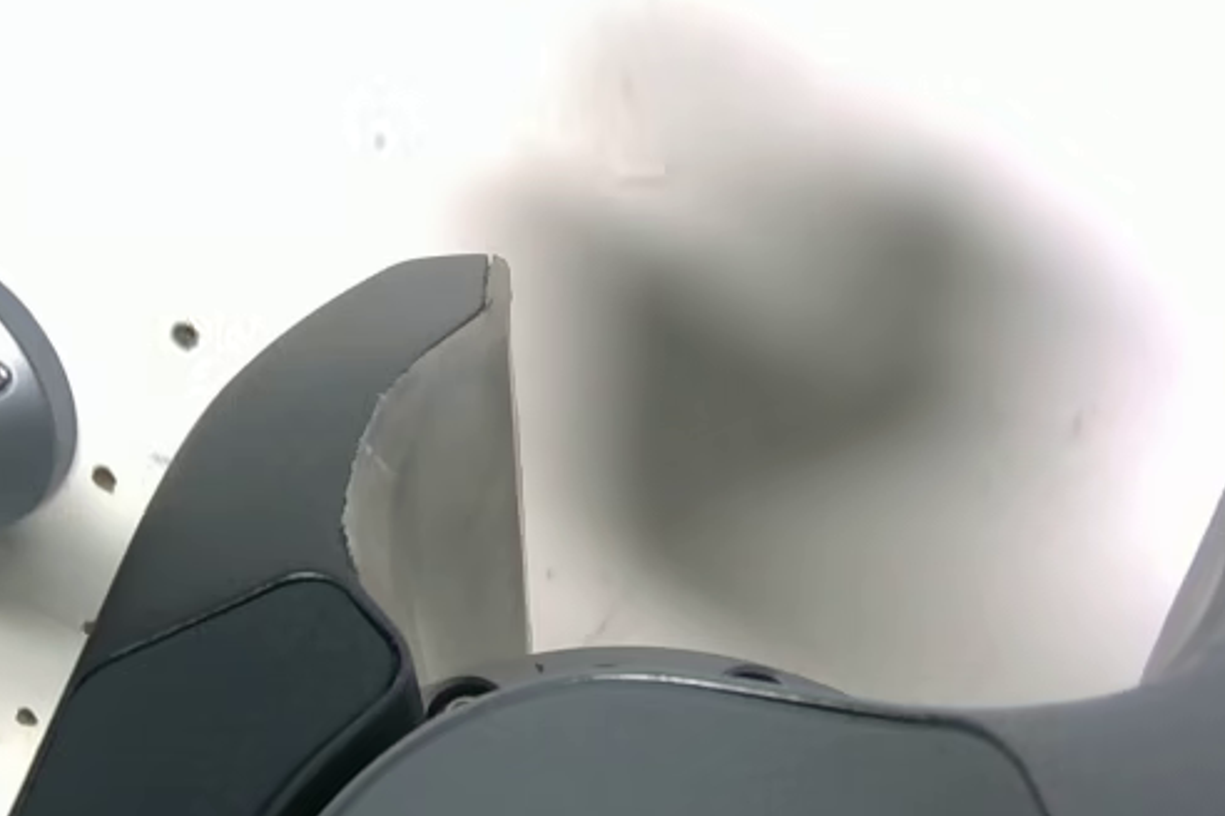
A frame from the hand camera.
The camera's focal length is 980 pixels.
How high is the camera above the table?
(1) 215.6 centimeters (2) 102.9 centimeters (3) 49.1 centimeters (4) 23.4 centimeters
4

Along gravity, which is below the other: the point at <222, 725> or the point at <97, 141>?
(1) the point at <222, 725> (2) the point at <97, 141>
2

